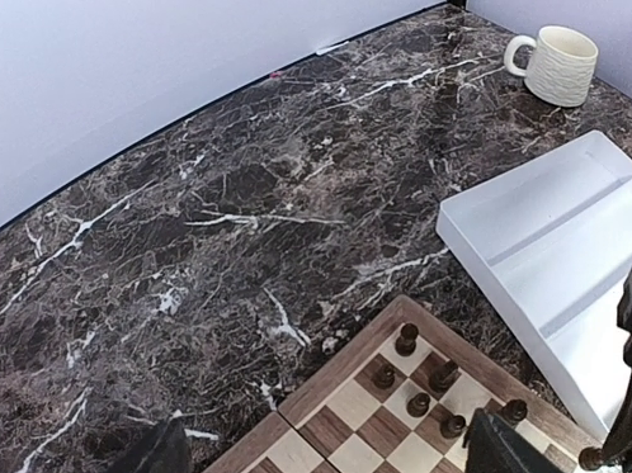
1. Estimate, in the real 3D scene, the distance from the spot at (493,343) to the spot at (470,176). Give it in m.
0.198
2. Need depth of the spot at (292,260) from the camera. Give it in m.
0.421
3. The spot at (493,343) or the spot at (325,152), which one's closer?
spot at (493,343)
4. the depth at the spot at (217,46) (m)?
0.563
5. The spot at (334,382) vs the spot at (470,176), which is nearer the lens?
spot at (334,382)
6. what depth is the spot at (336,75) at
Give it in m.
0.606
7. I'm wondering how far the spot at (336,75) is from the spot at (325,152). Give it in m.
0.168
